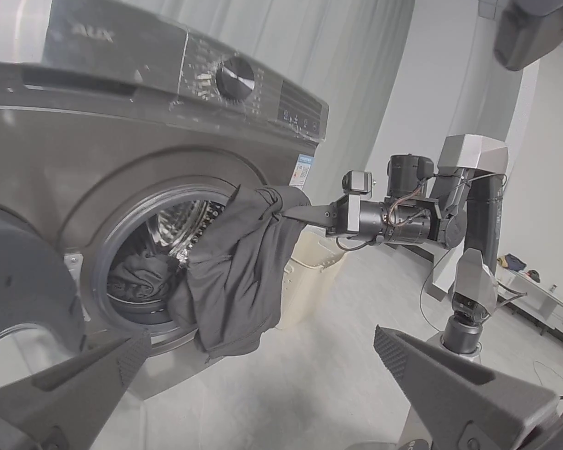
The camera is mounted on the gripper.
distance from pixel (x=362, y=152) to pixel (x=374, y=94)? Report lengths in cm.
56.6 cm

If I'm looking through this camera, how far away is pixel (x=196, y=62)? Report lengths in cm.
24.2 cm

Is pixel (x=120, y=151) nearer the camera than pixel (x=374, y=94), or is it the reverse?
Pixel (x=120, y=151)

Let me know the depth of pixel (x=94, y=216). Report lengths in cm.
24.6 cm

